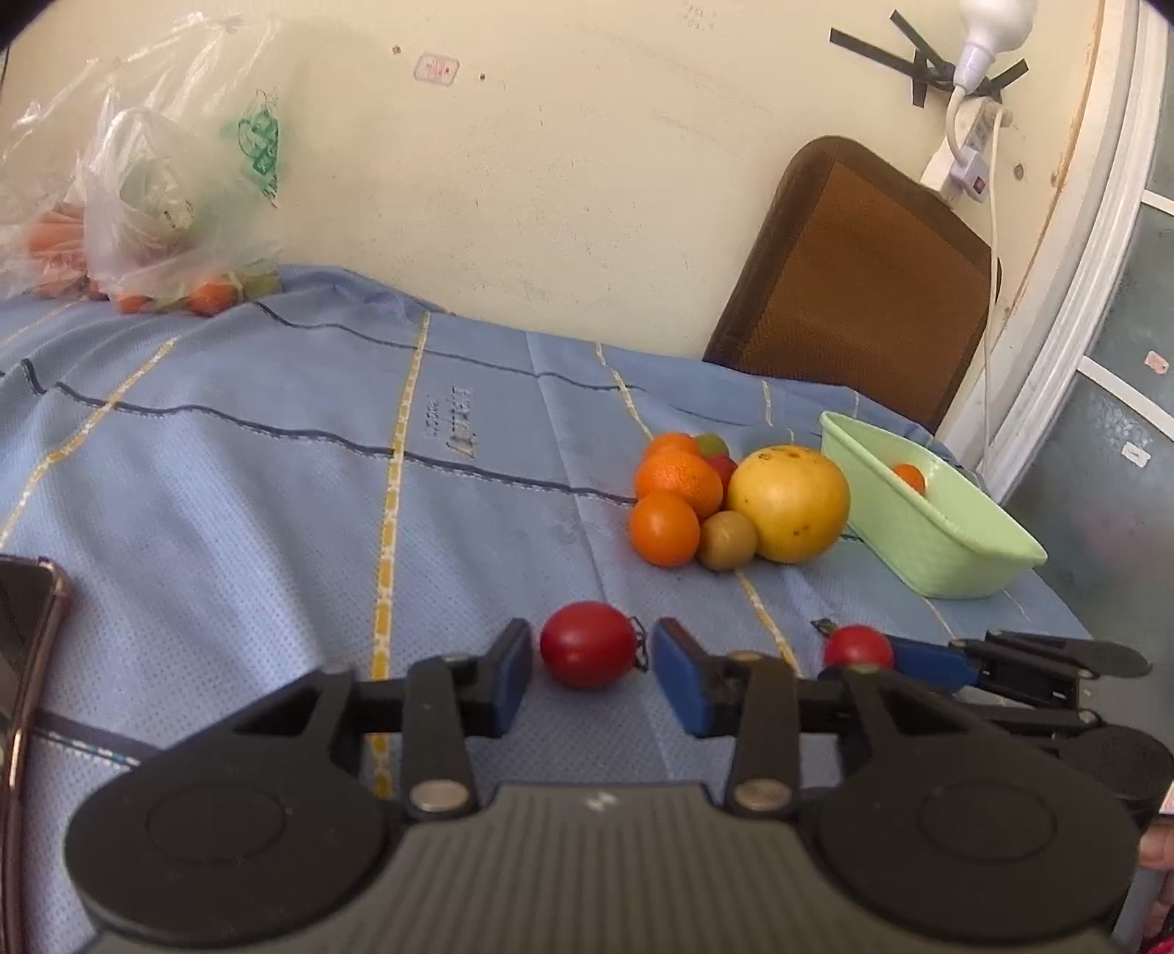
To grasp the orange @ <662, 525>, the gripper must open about 3.0 cm.
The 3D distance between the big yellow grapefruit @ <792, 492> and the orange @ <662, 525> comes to 6.7 cm.
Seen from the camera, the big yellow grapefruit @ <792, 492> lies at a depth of 24.0 cm.
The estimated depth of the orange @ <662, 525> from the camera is 22.2 cm.
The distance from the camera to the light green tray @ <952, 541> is 26.7 cm.
